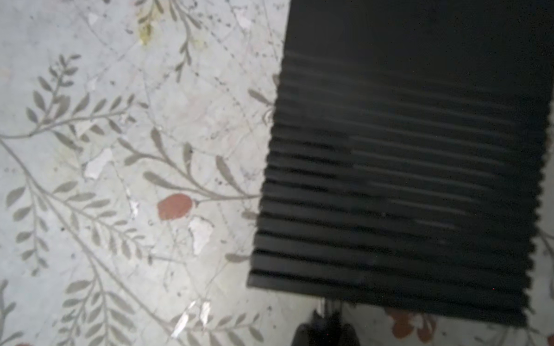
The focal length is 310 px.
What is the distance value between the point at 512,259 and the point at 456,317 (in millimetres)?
18

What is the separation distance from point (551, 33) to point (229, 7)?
3.49 inches

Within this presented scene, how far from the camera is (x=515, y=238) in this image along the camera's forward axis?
0.216 feet

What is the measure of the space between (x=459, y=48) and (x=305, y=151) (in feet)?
0.14

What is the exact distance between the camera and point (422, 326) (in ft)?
0.31

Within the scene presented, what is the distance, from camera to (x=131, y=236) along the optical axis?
0.10 meters

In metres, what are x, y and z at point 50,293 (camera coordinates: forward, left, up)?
(0.108, 0.067, -0.034)

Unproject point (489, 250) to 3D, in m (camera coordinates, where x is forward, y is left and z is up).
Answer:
(0.067, -0.050, -0.017)

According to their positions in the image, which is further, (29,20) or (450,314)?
(29,20)

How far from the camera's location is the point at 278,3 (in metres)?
0.10

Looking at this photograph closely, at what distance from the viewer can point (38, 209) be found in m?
0.11

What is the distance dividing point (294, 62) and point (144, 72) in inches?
2.15

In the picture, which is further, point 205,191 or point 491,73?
point 205,191

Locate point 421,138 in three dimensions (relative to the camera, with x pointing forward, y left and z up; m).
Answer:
(0.068, -0.034, 0.008)

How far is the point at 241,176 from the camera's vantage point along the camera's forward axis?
10.0 cm

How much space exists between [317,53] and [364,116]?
0.02 meters

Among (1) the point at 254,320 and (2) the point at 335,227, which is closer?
(2) the point at 335,227

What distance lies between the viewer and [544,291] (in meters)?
0.09

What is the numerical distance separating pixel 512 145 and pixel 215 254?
87 millimetres

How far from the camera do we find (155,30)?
4.05 inches

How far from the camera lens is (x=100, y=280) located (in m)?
0.11
